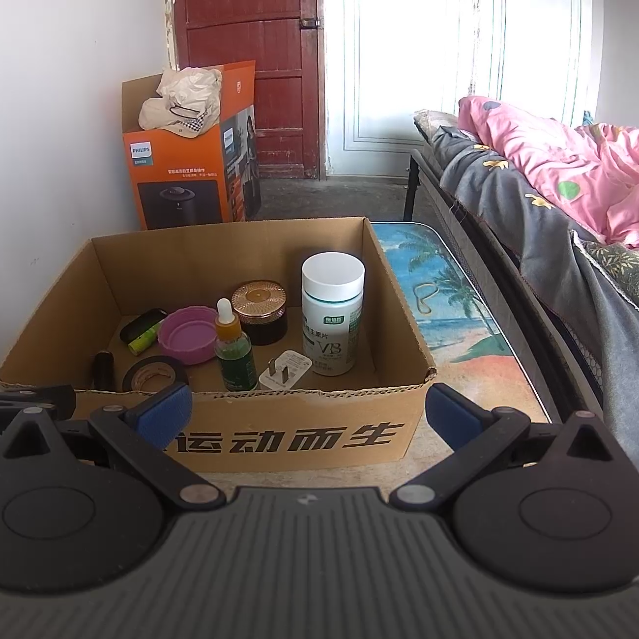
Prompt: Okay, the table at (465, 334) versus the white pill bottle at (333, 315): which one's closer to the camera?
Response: the white pill bottle

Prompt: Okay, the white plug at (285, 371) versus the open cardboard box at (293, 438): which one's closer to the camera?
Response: the open cardboard box

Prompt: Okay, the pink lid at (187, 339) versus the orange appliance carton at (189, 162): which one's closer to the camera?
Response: the pink lid

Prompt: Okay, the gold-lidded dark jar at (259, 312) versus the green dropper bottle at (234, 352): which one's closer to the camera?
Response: the green dropper bottle

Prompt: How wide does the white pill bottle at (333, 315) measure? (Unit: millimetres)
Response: 49 millimetres

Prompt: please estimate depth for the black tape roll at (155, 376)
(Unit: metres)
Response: 0.333 metres

